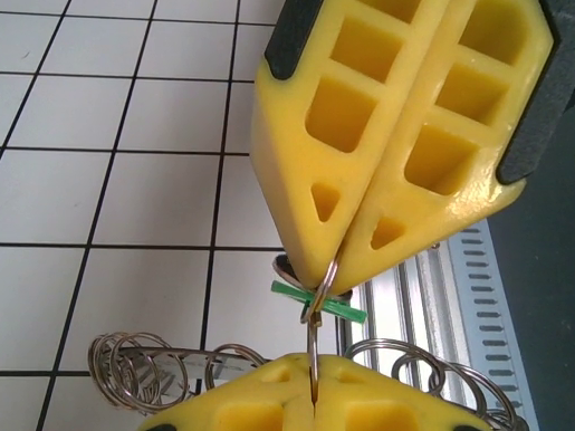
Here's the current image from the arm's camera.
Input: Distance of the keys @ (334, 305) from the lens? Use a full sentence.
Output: Relative to the camera, the keys @ (334, 305) sit at a depth of 3.5 inches.
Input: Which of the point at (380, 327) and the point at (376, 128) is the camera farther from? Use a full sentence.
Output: Of the point at (380, 327) and the point at (376, 128), the one sitting further away is the point at (380, 327).
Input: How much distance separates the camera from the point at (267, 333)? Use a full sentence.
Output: The camera depth at the point at (267, 333) is 12.9 inches.
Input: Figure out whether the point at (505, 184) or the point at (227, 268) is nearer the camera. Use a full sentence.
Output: Of the point at (227, 268) and the point at (505, 184), the shallower in depth is the point at (505, 184).
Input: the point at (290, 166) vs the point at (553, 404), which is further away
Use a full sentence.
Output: Of the point at (290, 166) and the point at (553, 404), the camera is farther from the point at (553, 404).
